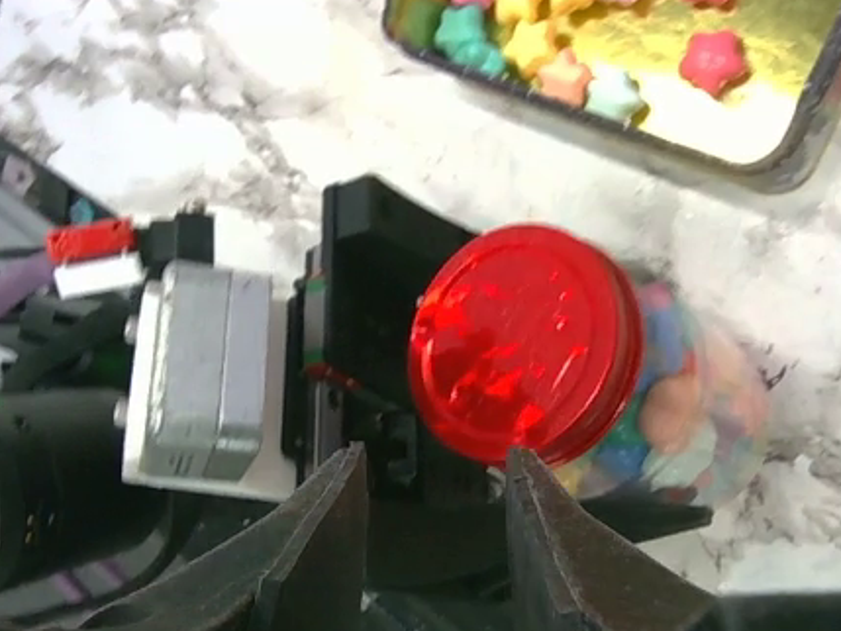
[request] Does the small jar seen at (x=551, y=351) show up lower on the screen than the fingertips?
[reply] no
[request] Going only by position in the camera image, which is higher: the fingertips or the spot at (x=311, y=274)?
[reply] the spot at (x=311, y=274)
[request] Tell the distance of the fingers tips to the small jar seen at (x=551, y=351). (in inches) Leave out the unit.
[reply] 2.0
